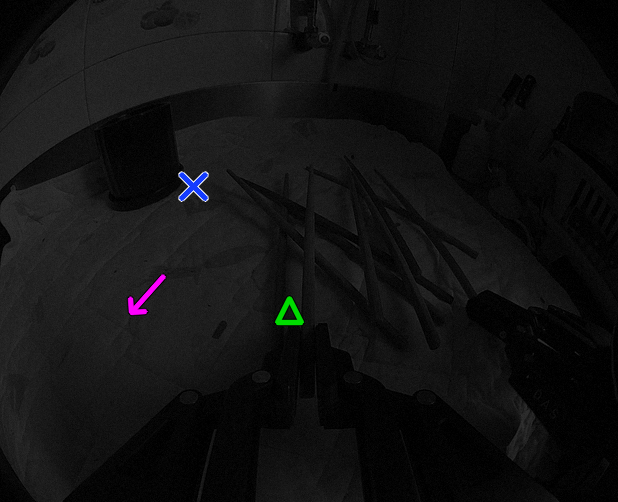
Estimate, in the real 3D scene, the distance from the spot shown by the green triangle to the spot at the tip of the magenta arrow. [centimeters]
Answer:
11.7
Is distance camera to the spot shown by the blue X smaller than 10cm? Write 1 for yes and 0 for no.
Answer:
0
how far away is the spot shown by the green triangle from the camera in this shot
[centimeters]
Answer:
15.0
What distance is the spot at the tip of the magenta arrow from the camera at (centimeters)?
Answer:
13.3
